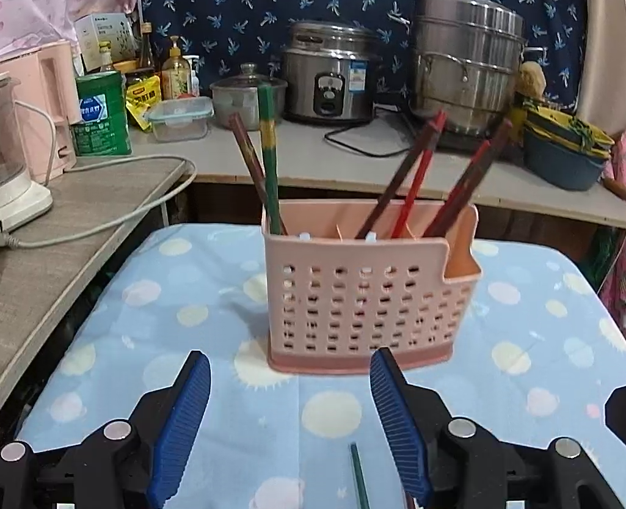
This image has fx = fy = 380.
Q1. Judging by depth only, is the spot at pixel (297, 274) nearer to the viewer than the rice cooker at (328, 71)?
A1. Yes

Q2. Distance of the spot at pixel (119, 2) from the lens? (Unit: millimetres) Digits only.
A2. 860

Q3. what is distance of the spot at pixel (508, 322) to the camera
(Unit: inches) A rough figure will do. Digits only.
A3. 16

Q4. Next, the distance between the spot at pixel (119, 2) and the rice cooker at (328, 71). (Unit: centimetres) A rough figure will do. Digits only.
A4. 73

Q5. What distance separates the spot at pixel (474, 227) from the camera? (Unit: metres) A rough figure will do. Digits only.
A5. 0.32

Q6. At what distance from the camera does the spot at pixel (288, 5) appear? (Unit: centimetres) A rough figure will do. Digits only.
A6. 94

